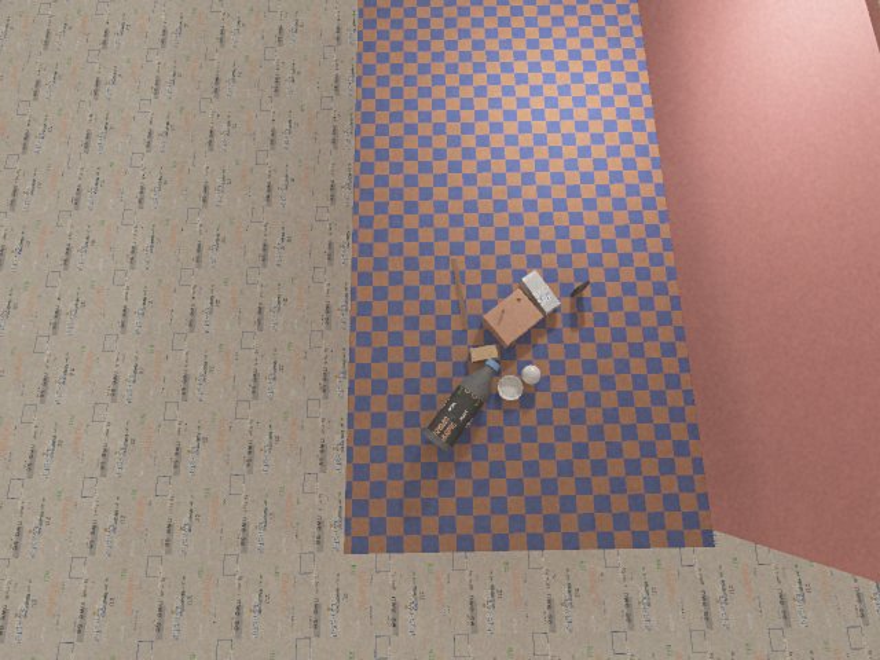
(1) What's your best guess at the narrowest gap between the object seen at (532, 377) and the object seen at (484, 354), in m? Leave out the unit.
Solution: 0.058
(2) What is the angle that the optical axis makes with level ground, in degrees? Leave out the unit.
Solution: 77
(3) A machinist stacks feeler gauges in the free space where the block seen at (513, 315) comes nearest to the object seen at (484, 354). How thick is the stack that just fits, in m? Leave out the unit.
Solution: 0.015
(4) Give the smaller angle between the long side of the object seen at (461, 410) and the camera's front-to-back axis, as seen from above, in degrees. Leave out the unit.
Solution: 37
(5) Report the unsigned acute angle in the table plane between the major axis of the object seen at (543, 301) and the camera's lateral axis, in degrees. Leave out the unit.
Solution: 57
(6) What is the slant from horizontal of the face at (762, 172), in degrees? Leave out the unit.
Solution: 90
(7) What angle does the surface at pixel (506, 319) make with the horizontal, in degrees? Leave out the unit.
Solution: 1
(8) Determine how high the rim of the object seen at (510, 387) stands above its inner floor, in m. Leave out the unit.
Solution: 0.012
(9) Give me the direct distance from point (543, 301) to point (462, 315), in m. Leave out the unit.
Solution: 0.179
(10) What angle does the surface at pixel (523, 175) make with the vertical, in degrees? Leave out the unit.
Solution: 90
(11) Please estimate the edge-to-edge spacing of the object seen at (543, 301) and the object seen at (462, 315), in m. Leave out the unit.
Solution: 0.130
